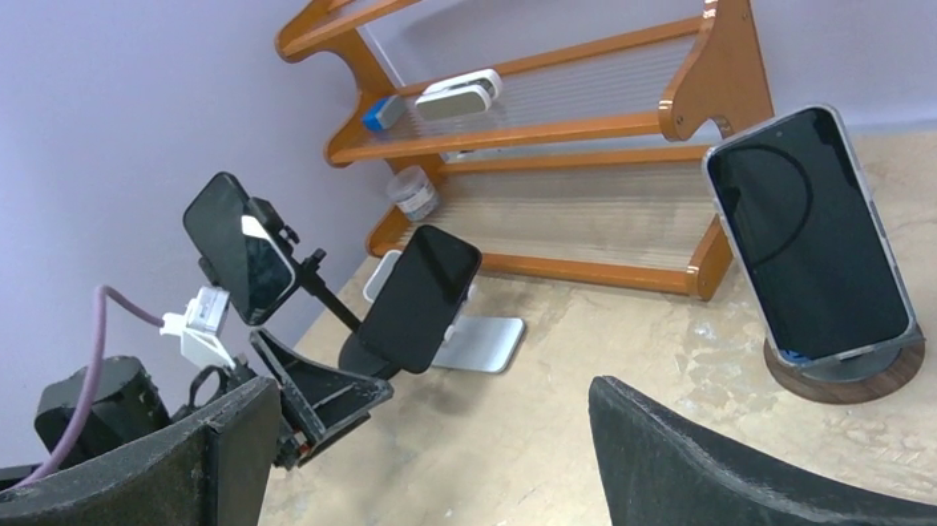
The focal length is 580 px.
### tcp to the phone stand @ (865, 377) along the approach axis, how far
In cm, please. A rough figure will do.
~13 cm

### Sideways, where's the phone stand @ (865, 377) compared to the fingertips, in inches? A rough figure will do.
right by 11 in

